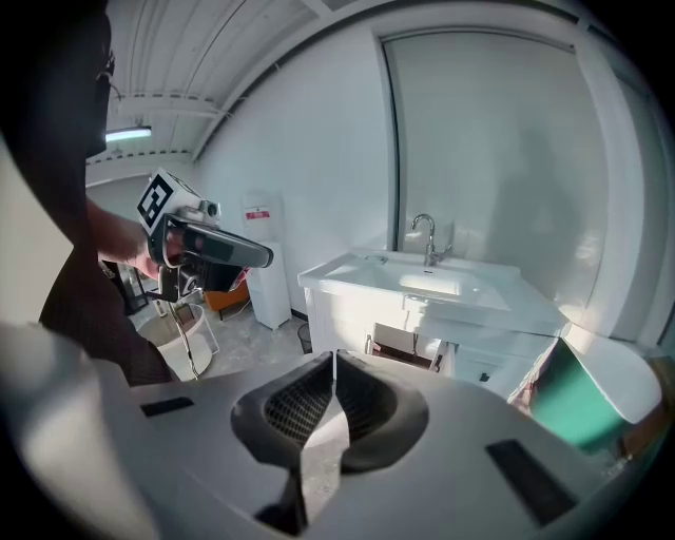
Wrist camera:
Query: Would you say the spot at pixel (317, 293) or the spot at pixel (340, 181) is farther from the camera? Tell me briefly.
Result: That's the spot at pixel (340, 181).
Query: am i right that the spot at pixel (436, 197) is further from camera than the open cabinet at (406, 343)
Yes or no?
Result: no
Query: Distance of the spot at pixel (314, 287) from the lens? Tell me briefly.
Result: Roughly 25.0 in.
Query: At what distance from the camera does the spot at pixel (229, 141) appear? Tell me briefly.
Result: That's 60.8 in.
Query: Where along the depth axis is the spot at pixel (232, 361), counting from the camera? Tell me briefly.
Result: It's roughly 42.0 in from the lens.
Query: What's the depth to the spot at pixel (280, 200)? Tell me briefly.
Result: The depth is 49.9 in.
Query: Based on this photo, what's the distance between the spot at pixel (280, 200) and the open cabinet at (406, 343)? Tell me briefly.
Result: About 58.8 in.
